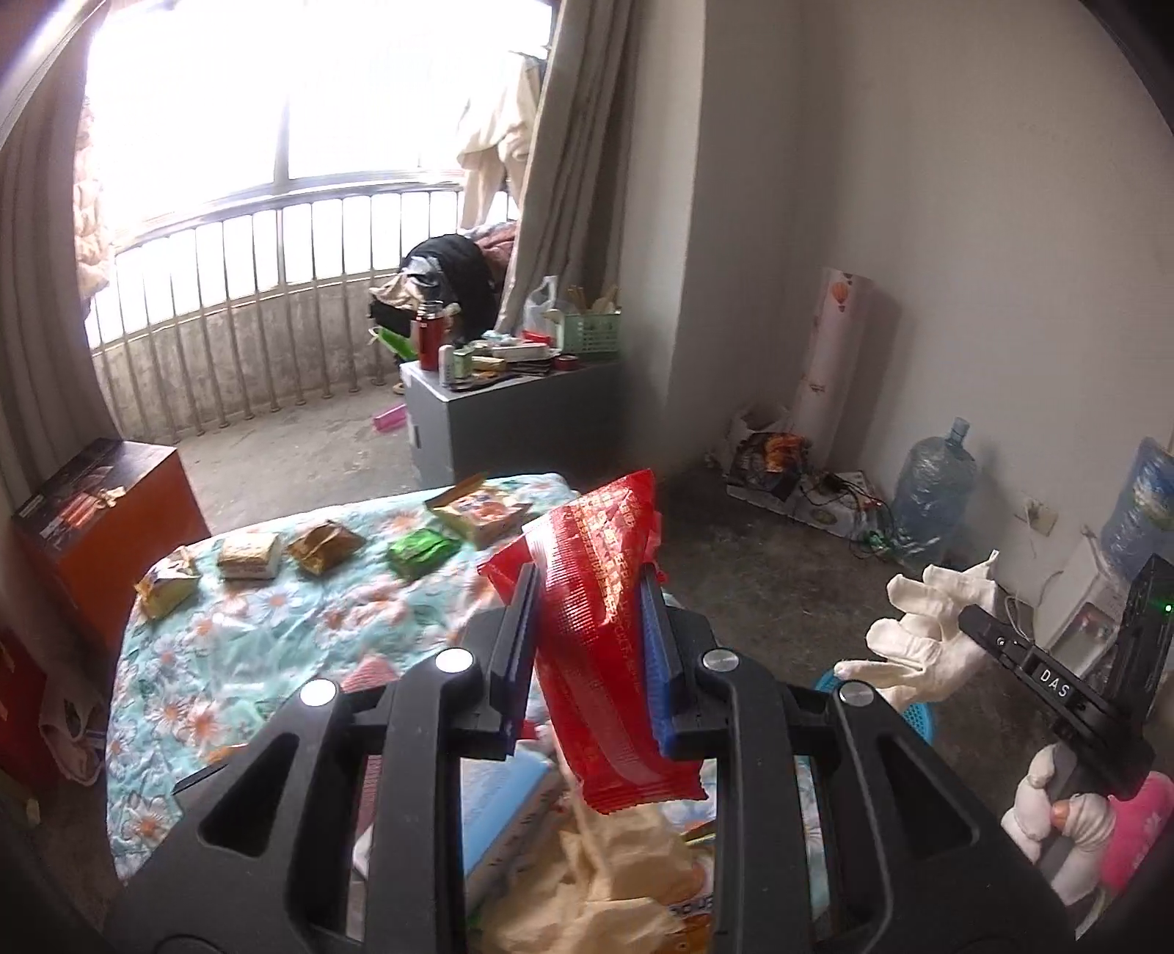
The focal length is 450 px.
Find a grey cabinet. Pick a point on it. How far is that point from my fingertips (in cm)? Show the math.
Where the fingertips would meet: at (589, 584), depth: about 13.1 cm
Grey cabinet: at (507, 419), depth: about 121.8 cm
Forward = object depth - fingertip depth = 121.8 - 13.1 = 108.7 cm
Right of the fingertips: about -22.6 cm
Down from the fingertips: about -16.4 cm
Straight-line distance = sqrt(forward^2 + right^2 + down^2) = sqrt(108.7^2 + (-22.6)^2 + (-16.4)^2) = 112.2 cm
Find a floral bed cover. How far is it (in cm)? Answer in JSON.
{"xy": [243, 639], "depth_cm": 31.8}
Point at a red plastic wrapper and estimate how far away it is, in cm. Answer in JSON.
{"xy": [601, 646], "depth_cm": 10.1}
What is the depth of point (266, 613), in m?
0.350
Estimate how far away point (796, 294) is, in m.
1.560
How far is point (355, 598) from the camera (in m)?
0.397
